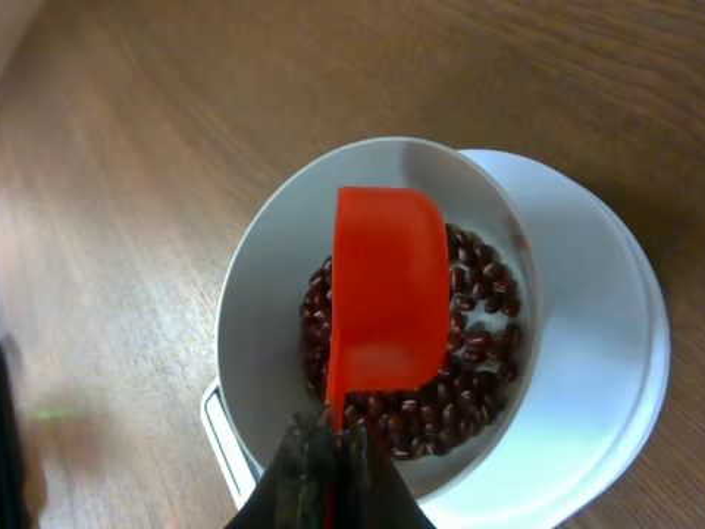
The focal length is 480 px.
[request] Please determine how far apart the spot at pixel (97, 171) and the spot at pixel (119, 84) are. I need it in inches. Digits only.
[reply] 3.9
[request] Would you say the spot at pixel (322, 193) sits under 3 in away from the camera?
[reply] Nope.
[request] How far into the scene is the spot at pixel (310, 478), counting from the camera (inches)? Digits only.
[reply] 2.6
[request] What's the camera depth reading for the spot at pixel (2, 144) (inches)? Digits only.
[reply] 25.5
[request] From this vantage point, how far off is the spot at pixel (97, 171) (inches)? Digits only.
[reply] 18.3
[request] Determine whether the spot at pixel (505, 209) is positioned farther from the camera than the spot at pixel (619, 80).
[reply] Nope.
